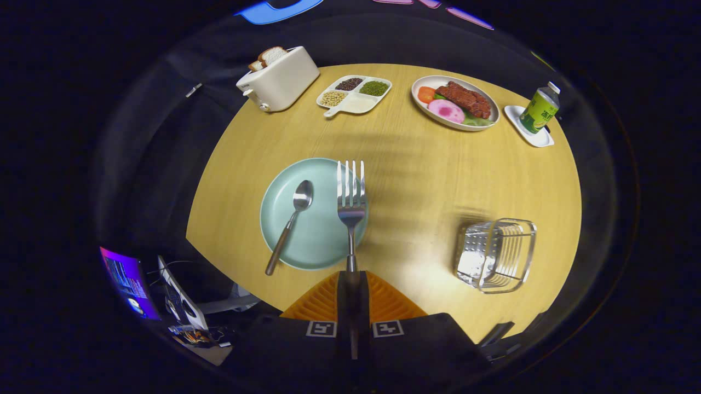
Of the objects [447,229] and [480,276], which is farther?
[447,229]

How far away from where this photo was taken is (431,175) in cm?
27.8

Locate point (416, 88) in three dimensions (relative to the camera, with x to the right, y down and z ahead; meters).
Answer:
(0.140, -0.303, 0.308)

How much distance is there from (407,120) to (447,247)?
0.28 m

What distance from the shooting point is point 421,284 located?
0.24m

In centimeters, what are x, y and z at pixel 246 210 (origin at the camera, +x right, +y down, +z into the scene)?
(-24.5, 1.6, 35.3)

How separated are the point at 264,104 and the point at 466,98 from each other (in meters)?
0.49

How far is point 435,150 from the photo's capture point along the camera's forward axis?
0.941 feet

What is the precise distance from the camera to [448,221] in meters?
0.25

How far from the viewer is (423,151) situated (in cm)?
29.1

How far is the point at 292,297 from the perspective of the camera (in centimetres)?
29.0

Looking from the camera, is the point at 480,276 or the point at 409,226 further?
the point at 409,226

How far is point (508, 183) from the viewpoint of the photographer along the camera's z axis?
0.777ft

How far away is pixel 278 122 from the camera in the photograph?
396mm

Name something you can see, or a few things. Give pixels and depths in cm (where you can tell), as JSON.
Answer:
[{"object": "round wooden table", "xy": [417, 164], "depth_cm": 28.8}, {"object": "clear wire cutlery holder", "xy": [495, 254]}, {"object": "white coaster", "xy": [516, 122]}, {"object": "round pale green plate", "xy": [311, 241], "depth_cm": 29.4}, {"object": "silver metal fork", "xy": [351, 202]}, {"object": "silver metal spoon", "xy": [289, 224], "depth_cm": 29.7}]

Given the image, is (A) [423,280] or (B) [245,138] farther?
(B) [245,138]

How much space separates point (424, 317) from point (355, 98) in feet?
1.45

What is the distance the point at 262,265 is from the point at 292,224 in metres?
0.13
